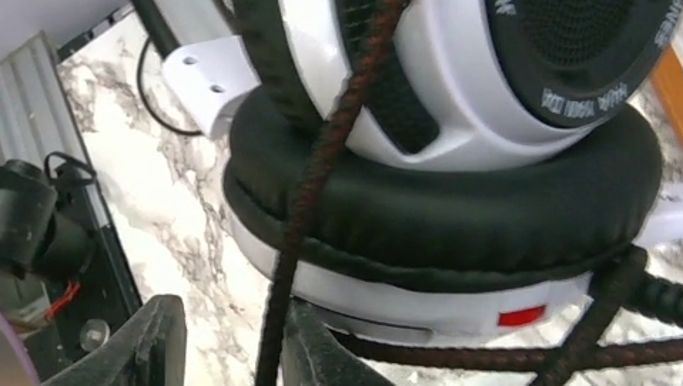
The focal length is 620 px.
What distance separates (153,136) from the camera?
1.958 feet

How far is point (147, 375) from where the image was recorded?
0.09m

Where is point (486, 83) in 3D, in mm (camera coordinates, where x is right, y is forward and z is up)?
(24, 108, 18)

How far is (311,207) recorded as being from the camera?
12.0cm

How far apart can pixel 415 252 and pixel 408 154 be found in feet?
0.06

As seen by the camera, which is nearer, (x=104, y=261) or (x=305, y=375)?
(x=305, y=375)

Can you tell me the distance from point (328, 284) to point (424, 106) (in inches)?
1.79

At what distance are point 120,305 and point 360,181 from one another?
466 mm

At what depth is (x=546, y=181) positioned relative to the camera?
12.4cm

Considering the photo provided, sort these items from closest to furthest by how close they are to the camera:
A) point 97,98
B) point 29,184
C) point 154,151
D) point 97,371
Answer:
1. point 97,371
2. point 29,184
3. point 154,151
4. point 97,98

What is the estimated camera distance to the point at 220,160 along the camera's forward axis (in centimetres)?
56.3

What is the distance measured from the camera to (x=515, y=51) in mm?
108

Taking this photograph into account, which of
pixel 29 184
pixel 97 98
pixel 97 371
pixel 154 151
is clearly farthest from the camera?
pixel 97 98

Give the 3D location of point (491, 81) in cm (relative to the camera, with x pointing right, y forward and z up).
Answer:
(2.4, 10.8, 1.8)

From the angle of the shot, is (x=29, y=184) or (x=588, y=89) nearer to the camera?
(x=588, y=89)

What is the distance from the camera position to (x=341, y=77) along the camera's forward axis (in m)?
0.11

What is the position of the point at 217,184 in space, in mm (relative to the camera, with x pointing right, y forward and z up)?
(-113, 556, 8)

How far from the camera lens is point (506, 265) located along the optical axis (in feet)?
0.41

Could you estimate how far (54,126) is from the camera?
0.64 metres

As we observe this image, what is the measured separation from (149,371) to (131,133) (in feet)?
1.81

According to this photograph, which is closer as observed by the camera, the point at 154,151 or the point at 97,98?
the point at 154,151

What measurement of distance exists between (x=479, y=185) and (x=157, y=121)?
1.735 feet
